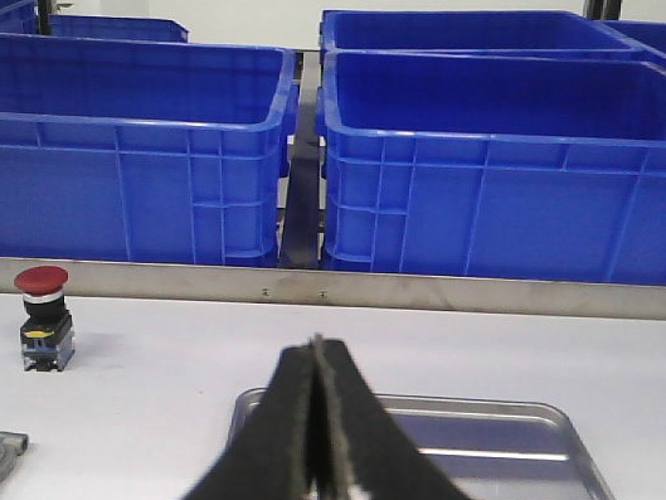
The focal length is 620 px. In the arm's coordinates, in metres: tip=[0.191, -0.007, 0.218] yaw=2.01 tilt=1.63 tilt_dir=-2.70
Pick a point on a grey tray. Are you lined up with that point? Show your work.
Grey tray: at (534, 416)
Where the gripper would land, going straight down: below the picture
Offset right in the picture ≈ 0.159 m
Offset up in the picture ≈ 0.283 m
Picture right, in the arm's axes = (cos(yaw), sin(yaw)) = (cos(2.01), sin(2.01)) = (-0.425, 0.905)
Picture up, in the arm's axes = (-sin(yaw), cos(yaw)) = (-0.905, -0.425)
Move = offset right × picture right + offset up × picture up = 0.159 × (-0.425, 0.905) + 0.283 × (-0.905, -0.425) = (-0.324, 0.024) m
New position = tip + move = (0.191, -0.007) + (-0.324, 0.024) = (-0.133, 0.017) m
Length of the move = √((-0.324)² + 0.024²) = 0.325 m
Lined up (within 0.02 m)? 0.325 ≥ 0.02, so no
